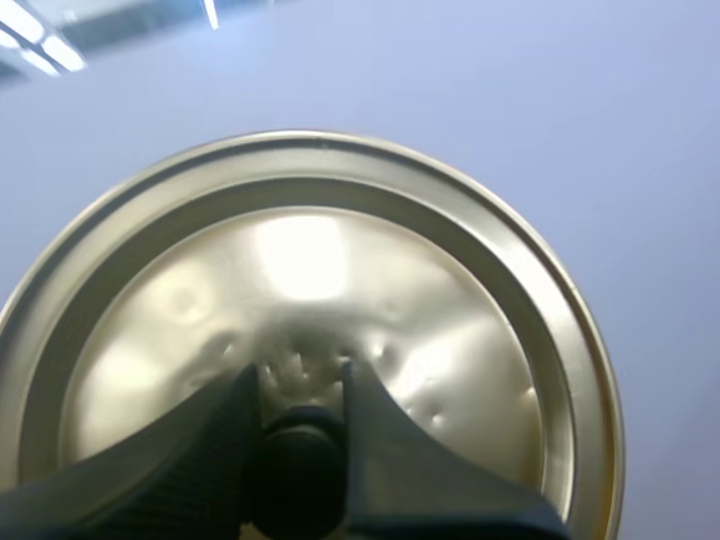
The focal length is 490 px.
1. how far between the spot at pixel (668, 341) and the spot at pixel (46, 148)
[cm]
56.0 cm.
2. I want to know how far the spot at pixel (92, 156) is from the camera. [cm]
40.6 cm.
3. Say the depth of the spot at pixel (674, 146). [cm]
41.5 cm.
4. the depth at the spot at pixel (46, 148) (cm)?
40.3 cm.
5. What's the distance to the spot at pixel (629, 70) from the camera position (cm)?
41.4 cm.
